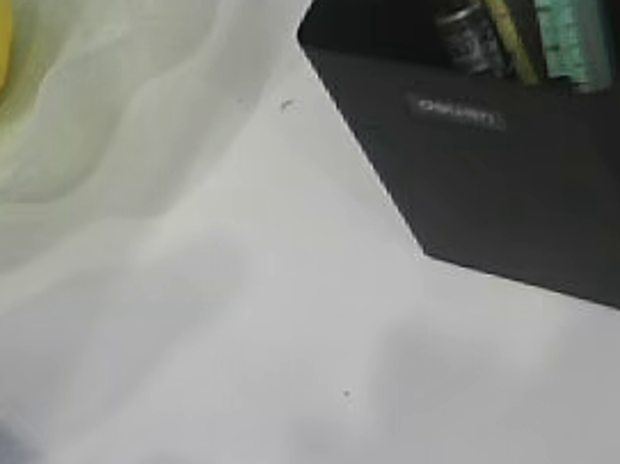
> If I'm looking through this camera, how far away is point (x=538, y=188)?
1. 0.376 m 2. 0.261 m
2
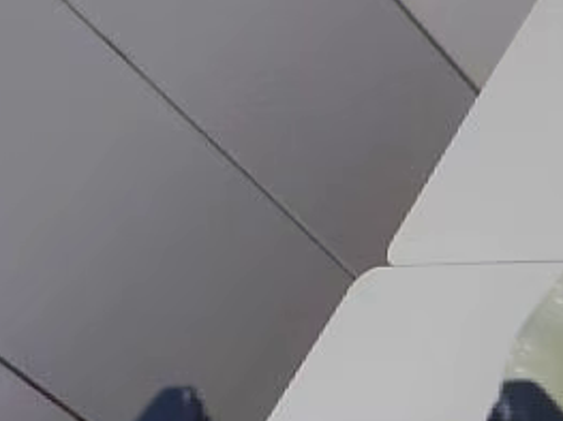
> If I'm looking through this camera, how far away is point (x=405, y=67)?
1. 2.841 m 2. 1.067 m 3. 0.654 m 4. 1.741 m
4
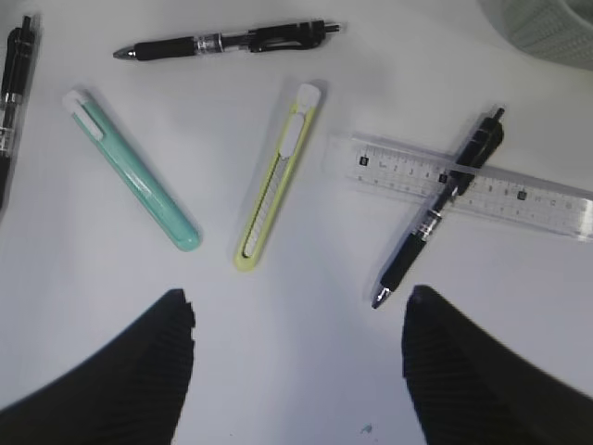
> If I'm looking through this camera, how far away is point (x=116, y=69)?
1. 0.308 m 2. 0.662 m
1
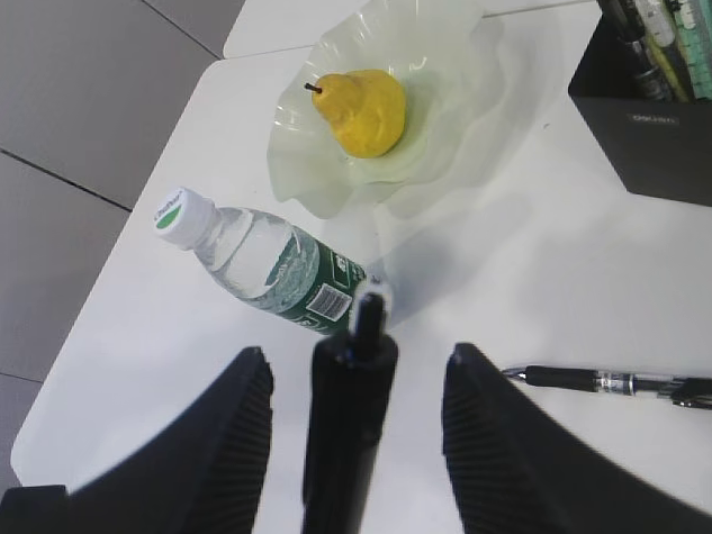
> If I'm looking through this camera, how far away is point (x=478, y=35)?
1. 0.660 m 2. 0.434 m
2
